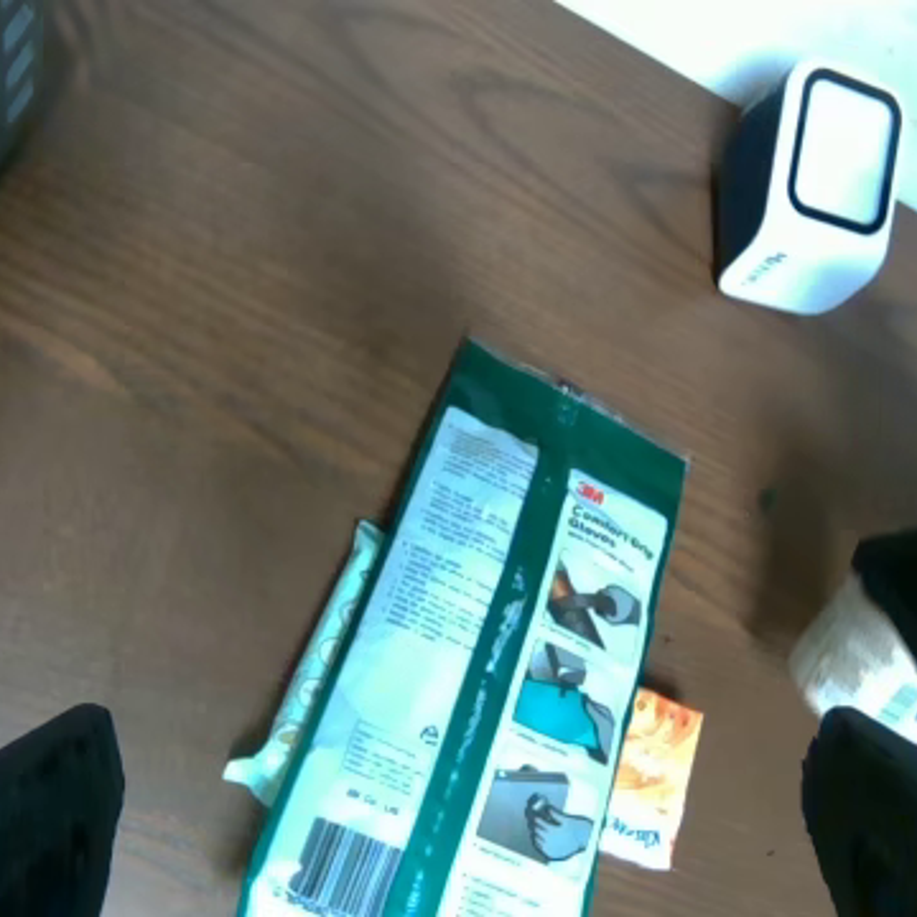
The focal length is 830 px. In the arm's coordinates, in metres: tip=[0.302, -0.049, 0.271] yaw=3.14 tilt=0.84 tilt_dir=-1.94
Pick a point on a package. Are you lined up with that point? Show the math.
Package: pixel (436, 816)
Where the gripper would land, going straight down: (200, 728)
Error right in the image ≈ 0.088 m
Error up in the image ≈ -0.033 m
Image right, in the arm's axes = (cos(yaw), sin(yaw)) = (cos(3.14), sin(3.14)) = (-1.000, 0.002)
Image up, in the arm's axes = (-sin(yaw), cos(yaw)) = (-0.002, -1.000)
Move = error right × image right + error up × image up = 0.088 × (-1.000, 0.002) + (-0.033) × (-0.002, -1.000) = (-0.088, 0.033) m
Target = tip + move = (0.302, -0.049) + (-0.088, 0.033) = (0.214, -0.016) m
Distance to move = √((-0.088)² + 0.033²) = 0.094 m
Lined up (within 0.02 m)? 0.094 ≥ 0.02, so no
